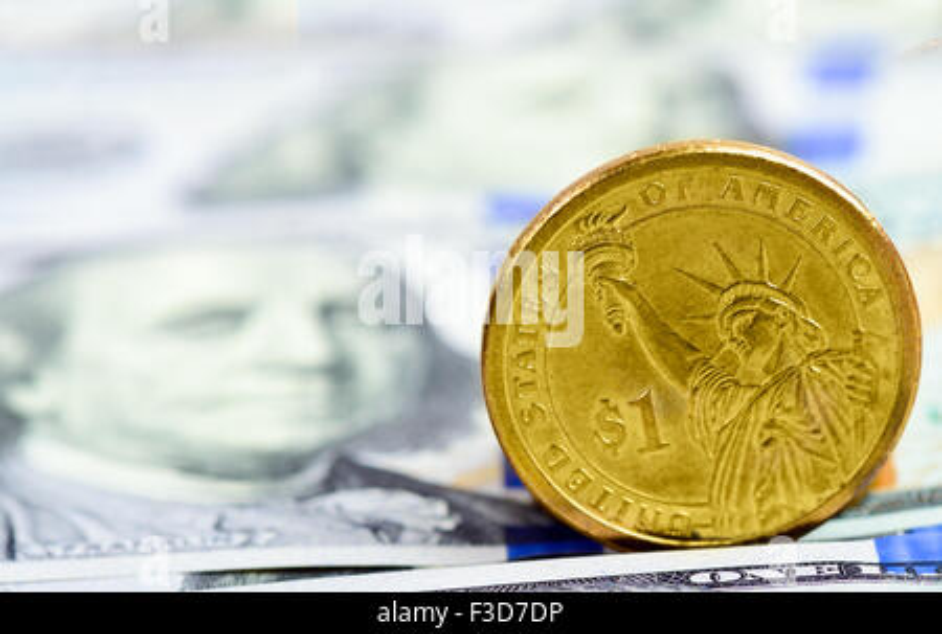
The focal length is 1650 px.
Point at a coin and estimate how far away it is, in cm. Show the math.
Position in the image: (700, 346)
Edges: (486, 400), (913, 296)
Span in the image = √((913 − 486)² + (400 − 296)²) = 439 px
Physical span ≈ 2.6 cm
Distance = focal length × physical span ÷ span in the image = 1650 × 2.6 ÷ 439 = 9.8 cm
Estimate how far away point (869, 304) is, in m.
0.099
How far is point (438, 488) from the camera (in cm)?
11.7
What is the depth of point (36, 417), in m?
0.132
